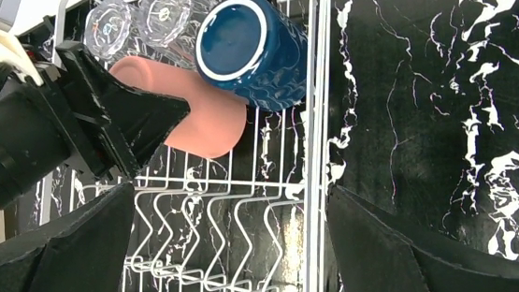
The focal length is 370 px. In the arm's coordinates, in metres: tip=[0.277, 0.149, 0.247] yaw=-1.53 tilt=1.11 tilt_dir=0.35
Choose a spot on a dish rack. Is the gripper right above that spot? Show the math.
Dish rack: at (229, 233)
Where the gripper would land: (359, 197)
Error right in the image ≈ -0.145 m
Error up in the image ≈ -0.037 m
Image right, in the arm's axes = (cos(yaw), sin(yaw)) = (cos(-1.53), sin(-1.53)) = (0.041, -0.999)
Image up, in the arm's axes = (-sin(yaw), cos(yaw)) = (0.999, 0.041)
Move = error right × image right + error up × image up = -0.145 × (0.041, -0.999) + (-0.037) × (0.999, 0.041) = (-0.043, 0.143) m
Goal = tip + move = (0.277, 0.149) + (-0.043, 0.143) = (0.234, 0.292) m
Distance to move = √((-0.043)² + 0.143²) = 0.149 m
Lined up (within 0.02 m)? 0.149 ≥ 0.02, so no
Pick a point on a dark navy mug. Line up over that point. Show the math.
Dark navy mug: at (250, 48)
Where the gripper would land: (359, 197)
Error right in the image ≈ -0.051 m
Error up in the image ≈ 0.118 m
Image right, in the arm's axes = (cos(yaw), sin(yaw)) = (cos(-1.53), sin(-1.53)) = (0.041, -0.999)
Image up, in the arm's axes = (-sin(yaw), cos(yaw)) = (0.999, 0.041)
Move = error right × image right + error up × image up = -0.051 × (0.041, -0.999) + 0.118 × (0.999, 0.041) = (0.116, 0.056) m
Goal = tip + move = (0.277, 0.149) + (0.116, 0.056) = (0.393, 0.205) m
Distance to move = √(0.116² + 0.056²) = 0.129 m
Lined up to begin with (within 0.02 m)? 0.129 ≥ 0.02, so no
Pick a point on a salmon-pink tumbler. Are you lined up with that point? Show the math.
Salmon-pink tumbler: at (212, 128)
Where the gripper would land: (359, 197)
Error right in the image ≈ -0.115 m
Error up in the image ≈ 0.067 m
Image right, in the arm's axes = (cos(yaw), sin(yaw)) = (cos(-1.53), sin(-1.53)) = (0.041, -0.999)
Image up, in the arm's axes = (-sin(yaw), cos(yaw)) = (0.999, 0.041)
Move = error right × image right + error up × image up = -0.115 × (0.041, -0.999) + 0.067 × (0.999, 0.041) = (0.062, 0.118) m
Goal = tip + move = (0.277, 0.149) + (0.062, 0.118) = (0.339, 0.267) m
Distance to move = √(0.062² + 0.118²) = 0.133 m
Lined up (within 0.02 m)? 0.133 ≥ 0.02, so no
